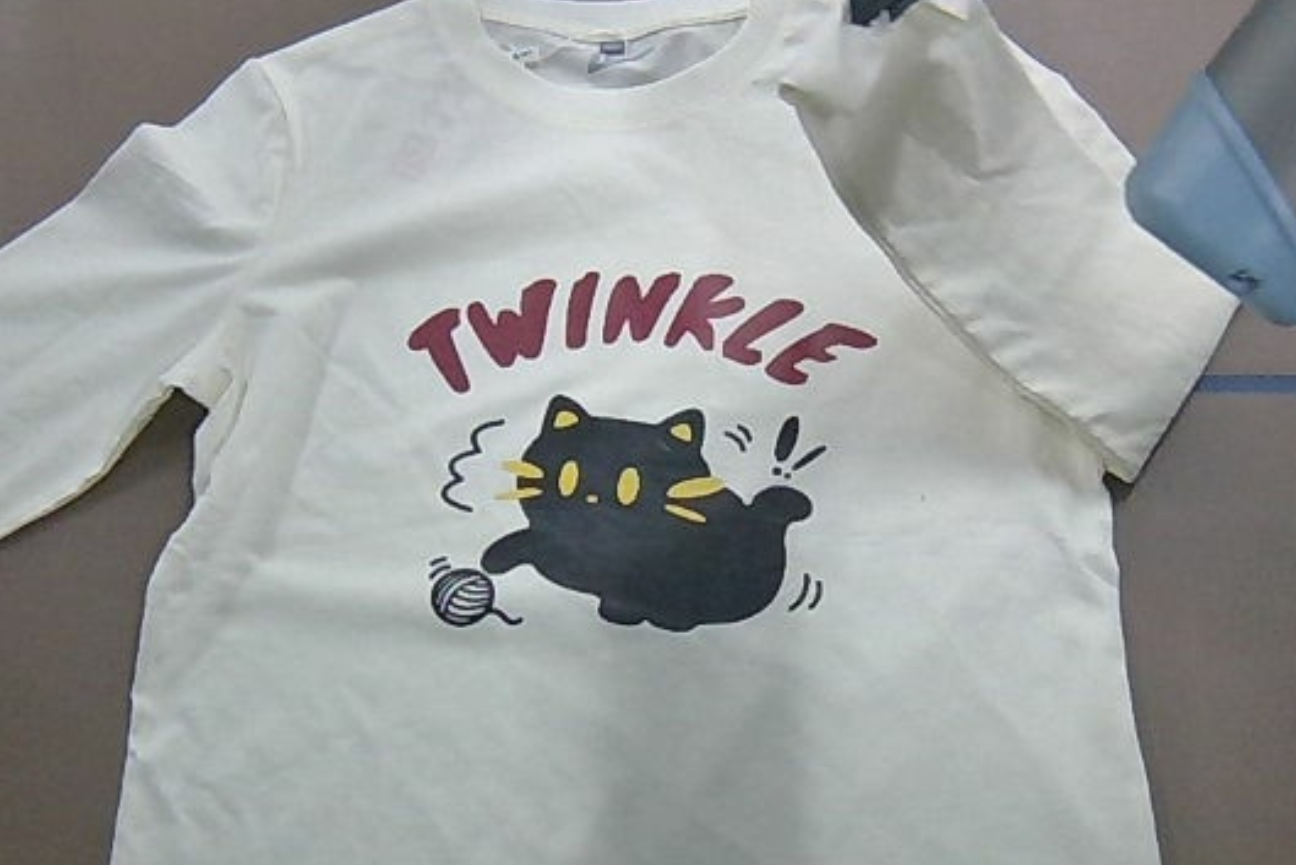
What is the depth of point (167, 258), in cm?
91.3
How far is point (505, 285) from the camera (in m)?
0.915
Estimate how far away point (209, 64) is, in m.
0.969
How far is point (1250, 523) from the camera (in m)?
0.873
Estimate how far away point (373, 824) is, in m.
0.811
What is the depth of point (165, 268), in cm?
90.9
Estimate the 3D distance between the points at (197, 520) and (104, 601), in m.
0.062
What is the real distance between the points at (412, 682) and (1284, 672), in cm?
43.0
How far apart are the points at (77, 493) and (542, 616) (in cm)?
24.6
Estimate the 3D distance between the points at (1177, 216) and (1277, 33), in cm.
6.0
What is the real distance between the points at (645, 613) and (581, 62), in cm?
33.2
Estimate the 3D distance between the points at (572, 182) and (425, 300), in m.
0.104
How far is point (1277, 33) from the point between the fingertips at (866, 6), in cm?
24.9
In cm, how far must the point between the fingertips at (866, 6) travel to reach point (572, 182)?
25.2
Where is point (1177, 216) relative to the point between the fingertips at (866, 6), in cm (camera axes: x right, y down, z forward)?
7.7, 13.2, -20.0
